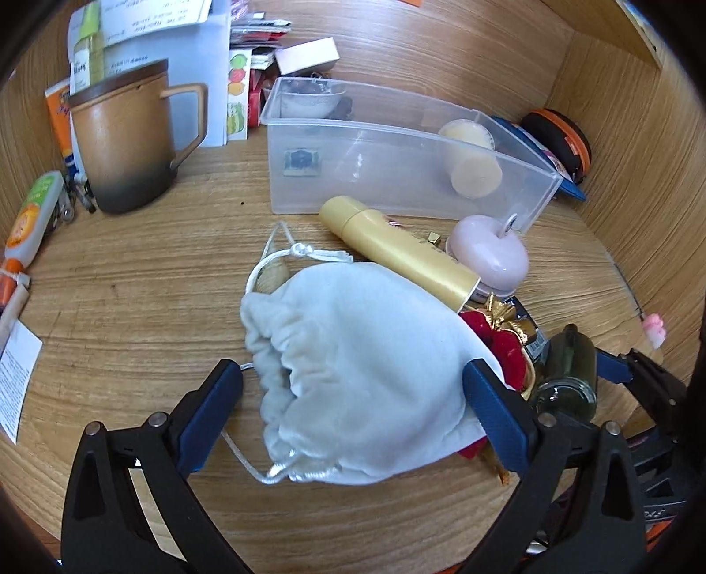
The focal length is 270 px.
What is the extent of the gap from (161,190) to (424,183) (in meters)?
0.213

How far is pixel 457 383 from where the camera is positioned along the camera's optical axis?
9.9 centimetres

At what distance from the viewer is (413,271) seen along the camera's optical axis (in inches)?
5.54

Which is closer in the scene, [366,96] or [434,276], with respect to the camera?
[434,276]

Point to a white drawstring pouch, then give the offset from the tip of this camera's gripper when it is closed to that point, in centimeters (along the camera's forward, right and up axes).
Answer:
(353,379), offset (-3.6, 0.0, 0.1)

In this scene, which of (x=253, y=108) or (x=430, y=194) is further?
(x=253, y=108)

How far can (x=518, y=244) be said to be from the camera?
0.521 ft

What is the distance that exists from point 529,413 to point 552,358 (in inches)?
3.52

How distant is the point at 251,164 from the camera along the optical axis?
8.94 inches

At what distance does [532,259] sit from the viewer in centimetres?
22.1

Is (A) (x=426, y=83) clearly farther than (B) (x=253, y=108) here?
Yes

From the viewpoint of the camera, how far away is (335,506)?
0.283ft

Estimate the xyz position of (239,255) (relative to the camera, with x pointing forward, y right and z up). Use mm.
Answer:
(159, -71, 19)

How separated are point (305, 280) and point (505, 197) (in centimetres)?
19.5

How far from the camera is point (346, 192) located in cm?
18.3

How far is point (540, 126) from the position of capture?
32.5 cm

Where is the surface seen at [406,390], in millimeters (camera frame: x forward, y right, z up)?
(93, 19, -38)

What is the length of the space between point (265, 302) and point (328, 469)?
7.2cm

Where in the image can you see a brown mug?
(128,141)
